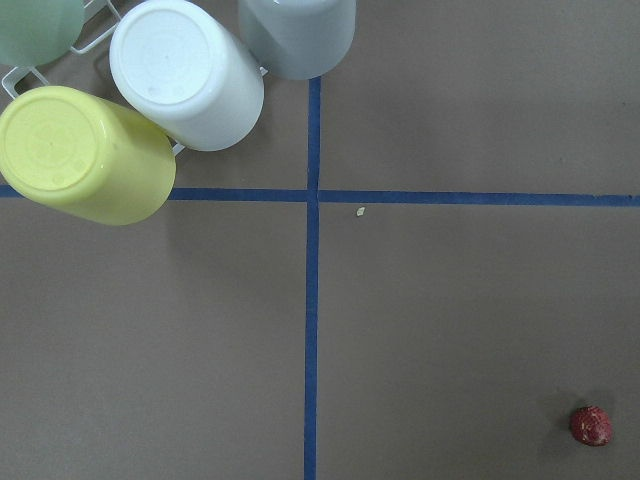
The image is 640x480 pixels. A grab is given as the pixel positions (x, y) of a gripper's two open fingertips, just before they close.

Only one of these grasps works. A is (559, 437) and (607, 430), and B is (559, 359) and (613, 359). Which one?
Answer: A

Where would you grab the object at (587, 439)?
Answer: [[565, 447], [599, 394]]

